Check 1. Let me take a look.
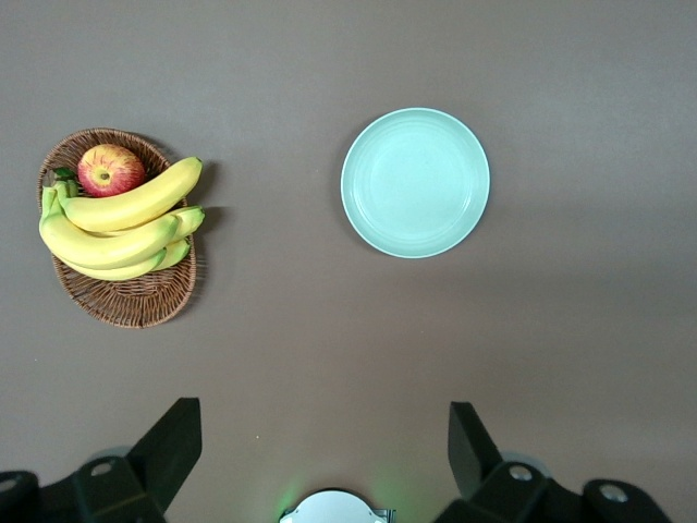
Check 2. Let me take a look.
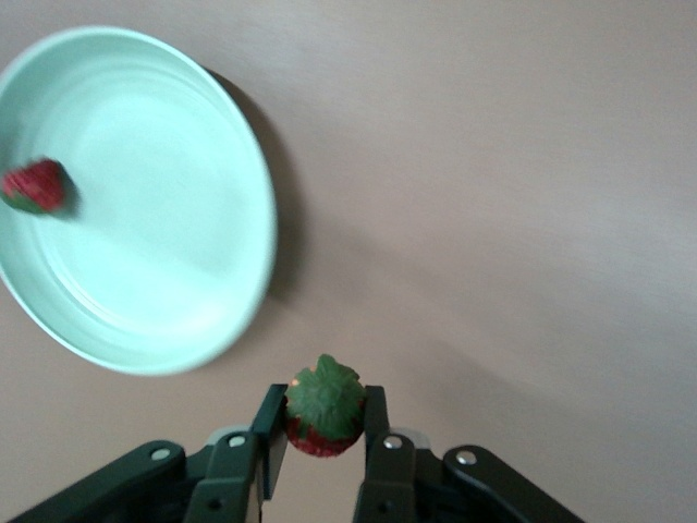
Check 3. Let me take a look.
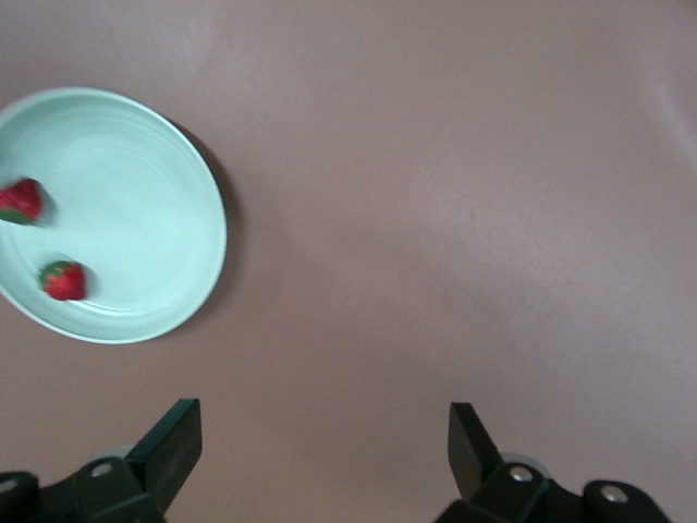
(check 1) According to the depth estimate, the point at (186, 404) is 14.3 cm from the camera.
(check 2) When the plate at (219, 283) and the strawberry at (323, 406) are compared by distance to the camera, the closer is the strawberry.
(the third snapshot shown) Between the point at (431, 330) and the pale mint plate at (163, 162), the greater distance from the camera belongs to the point at (431, 330).
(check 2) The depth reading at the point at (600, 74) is 20.1 cm.
